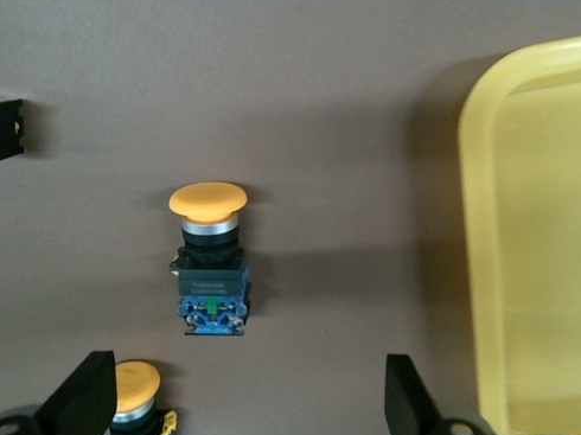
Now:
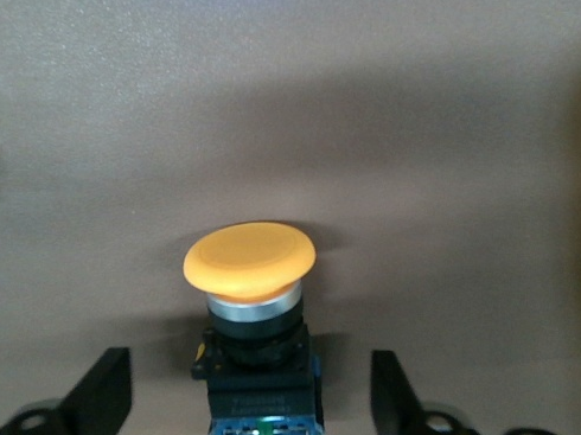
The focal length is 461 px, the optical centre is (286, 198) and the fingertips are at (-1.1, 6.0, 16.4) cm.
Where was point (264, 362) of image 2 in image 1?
[212, 262]
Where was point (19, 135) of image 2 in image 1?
[73, 118]
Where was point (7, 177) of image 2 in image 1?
[63, 143]
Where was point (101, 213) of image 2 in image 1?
[120, 170]
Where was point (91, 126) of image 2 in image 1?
[118, 115]
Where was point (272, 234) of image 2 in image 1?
[223, 187]
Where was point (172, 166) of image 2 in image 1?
[167, 145]
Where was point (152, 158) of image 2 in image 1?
[155, 138]
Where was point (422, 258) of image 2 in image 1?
[316, 213]
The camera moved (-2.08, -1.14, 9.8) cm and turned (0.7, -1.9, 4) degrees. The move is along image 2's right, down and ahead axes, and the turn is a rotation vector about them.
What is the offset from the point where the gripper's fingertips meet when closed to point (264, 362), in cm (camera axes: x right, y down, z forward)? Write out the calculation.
Match in image 1: (212, 262)
Lens distortion: small
With the camera's turn undone = (212, 262) rotated by (-0.7, 1.9, -4) degrees = (232, 272)
Shift in y = 272 − 362 = -90 px
Pixels from centre = 272 − 198 = 74 px
Depth = (focal length × move down − pixels from centre × move ahead) ÷ shift = (461 × (-1.14) − 74 × 9.8) ÷ (-90) = (-525.54 − 725.2) ÷ (-90) = -1250.74 ÷ (-90) = 13.9 cm
Right of the camera = (x − centre x) × depth ÷ focal length = (264 − 286) × 13.9 ÷ 461 = -0.7 cm
Down from the camera = (y − centre y) × depth ÷ focal length = (362 − 198) × 13.9 ÷ 461 = 4.9 cm
Offset = (right, down, depth) − fingertips = (-0.7, 4.9, 13.9) − (-1.1, 6.0, 16.4) = (0.4, -1.1, -2.5) cm
Between the fingers? maybe
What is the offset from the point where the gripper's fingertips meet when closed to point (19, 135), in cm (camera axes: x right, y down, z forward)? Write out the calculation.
Match in image 1: (73, 118)
Lens distortion: small
With the camera's turn undone = (73, 118) rotated by (-0.7, 1.9, -4) degrees = (87, 139)
Shift in x = 87 − 19 = 68 px
Pixels from centre = 87 − 286 = -199 px
Depth = (focal length × move right − pixels from centre × move ahead) ÷ shift = (461 × (-2.08) − (-199) × 9.8) ÷ 68 = (-958.88 − (-1950.2)) ÷ 68 = 991.32 ÷ 68 = 14.6 cm
Right of the camera = (x − centre x) × depth ÷ focal length = (19 − 286) × 14.6 ÷ 461 = -8.5 cm
Down from the camera = (y − centre y) × depth ÷ focal length = (135 − 198) × 14.6 ÷ 461 = -2.0 cm
Offset = (right, down, depth) − fingertips = (-8.5, -2.0, 14.6) − (-1.1, 6.0, 16.4) = (-7.4, -8.0, -1.8) cm
Between the fingers? no
